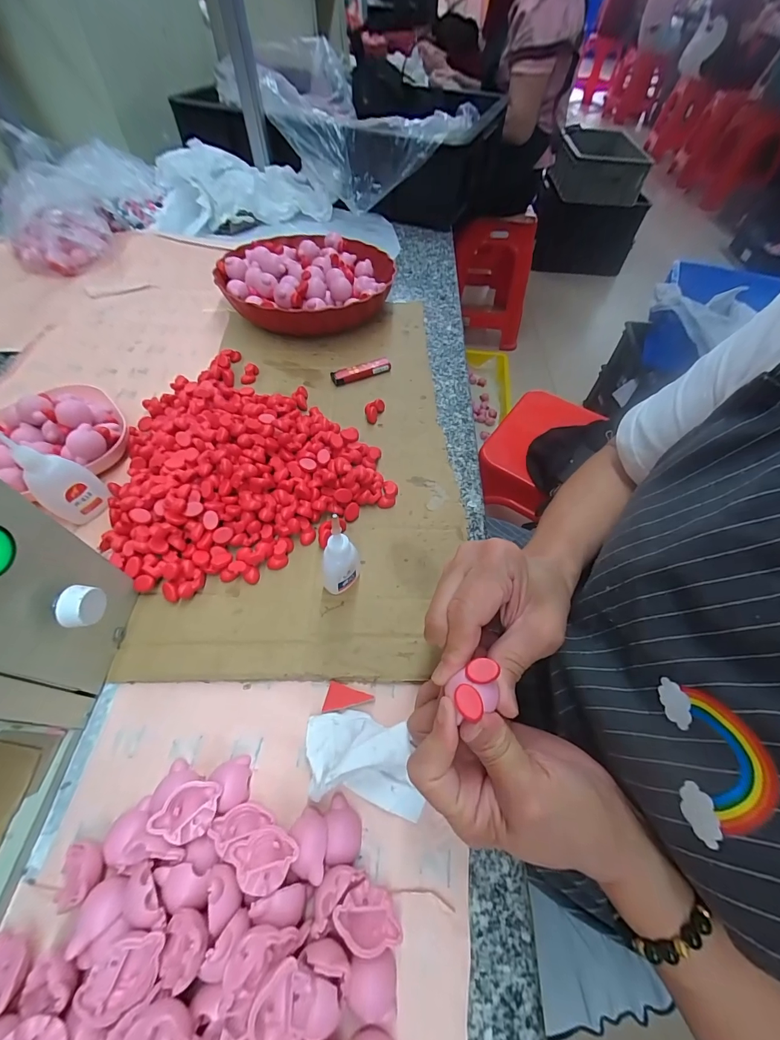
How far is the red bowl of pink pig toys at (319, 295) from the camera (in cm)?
53.1
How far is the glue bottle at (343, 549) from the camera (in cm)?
29.1
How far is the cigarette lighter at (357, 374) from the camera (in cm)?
46.6
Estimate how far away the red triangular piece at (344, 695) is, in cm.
27.6
